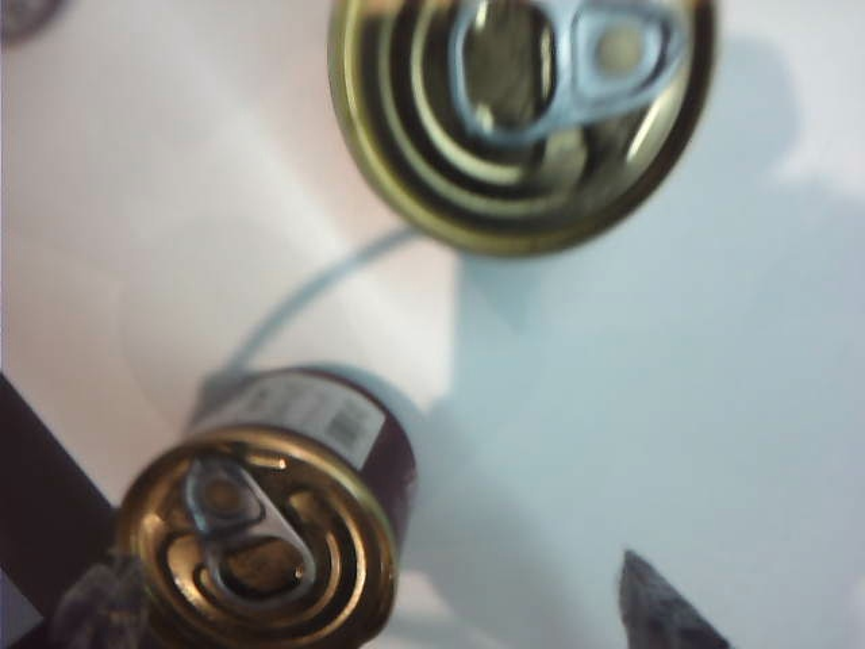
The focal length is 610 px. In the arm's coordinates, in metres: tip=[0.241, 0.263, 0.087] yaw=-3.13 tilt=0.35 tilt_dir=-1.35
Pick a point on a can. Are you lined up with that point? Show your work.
Can: at (508, 145)
Spot straight below the gripper: (406, 483)
Gap right in the image ≈ 0.017 m
Gap up in the image ≈ 0.063 m
Image right, in the arm's axes = (cos(yaw), sin(yaw)) = (cos(-3.13), sin(-3.13)) = (-1.000, -0.012)
Image up, in the arm's axes = (-sin(yaw), cos(yaw)) = (0.012, -1.000)
Move = gap right × image right + gap up × image up = 0.017 × (-1.000, -0.012) + 0.063 × (0.012, -1.000) = (-0.016, -0.063) m
Target = tip + move = (0.241, 0.263) + (-0.016, -0.063) = (0.225, 0.200) m
Distance to move = √((-0.016)² + (-0.063)²) = 0.065 m
Lined up (within 0.02 m)? 0.065 ≥ 0.02, so no
